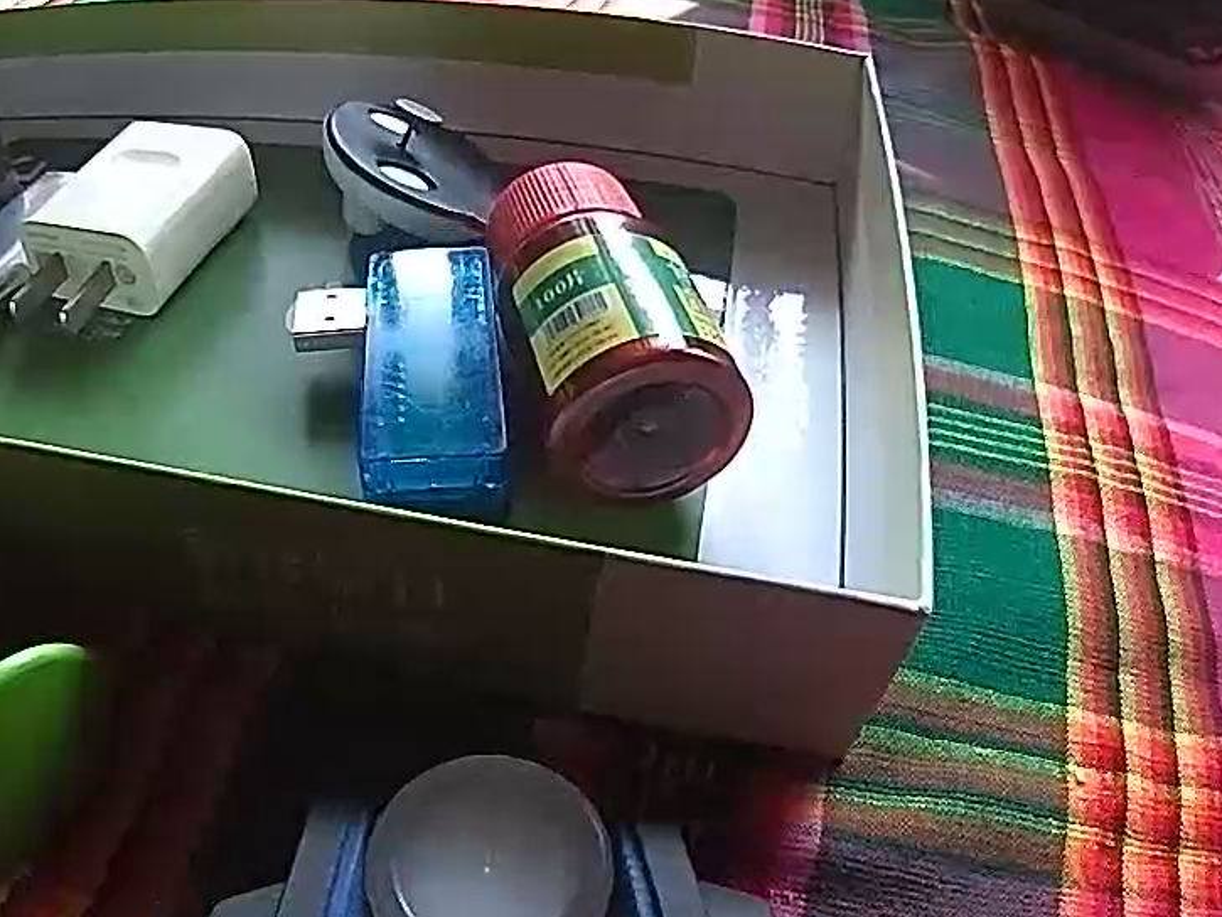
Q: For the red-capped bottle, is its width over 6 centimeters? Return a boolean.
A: False
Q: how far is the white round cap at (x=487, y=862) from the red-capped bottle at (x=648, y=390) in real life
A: Just about 7 centimeters.
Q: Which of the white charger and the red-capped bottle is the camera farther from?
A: Farther: the white charger
